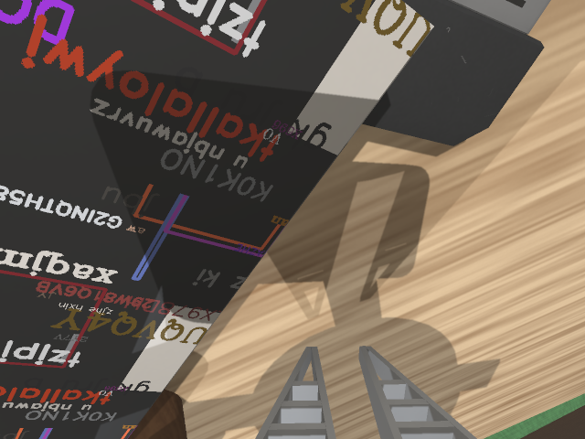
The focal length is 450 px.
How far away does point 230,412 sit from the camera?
161 millimetres

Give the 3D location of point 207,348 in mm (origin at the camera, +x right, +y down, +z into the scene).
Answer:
(-25, 38, 132)

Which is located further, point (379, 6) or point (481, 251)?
point (481, 251)

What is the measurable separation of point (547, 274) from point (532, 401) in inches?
5.33

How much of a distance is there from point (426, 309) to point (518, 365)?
95 mm

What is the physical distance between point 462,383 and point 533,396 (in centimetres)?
7.5

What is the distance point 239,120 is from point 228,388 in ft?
0.41

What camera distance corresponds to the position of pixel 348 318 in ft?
0.47

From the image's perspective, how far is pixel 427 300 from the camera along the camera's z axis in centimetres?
15.2

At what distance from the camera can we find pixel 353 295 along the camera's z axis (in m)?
0.14

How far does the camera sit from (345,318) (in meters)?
0.14

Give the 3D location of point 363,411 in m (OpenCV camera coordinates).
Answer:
(0.031, 0.084, 0.197)

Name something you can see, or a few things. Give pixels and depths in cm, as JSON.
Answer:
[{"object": "plug", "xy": [461, 69], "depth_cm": 8.1}]

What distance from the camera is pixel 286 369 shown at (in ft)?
0.50

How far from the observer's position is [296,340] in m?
0.14

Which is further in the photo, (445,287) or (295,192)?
(445,287)

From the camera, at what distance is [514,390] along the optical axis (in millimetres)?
239

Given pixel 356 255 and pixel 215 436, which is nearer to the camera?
pixel 356 255
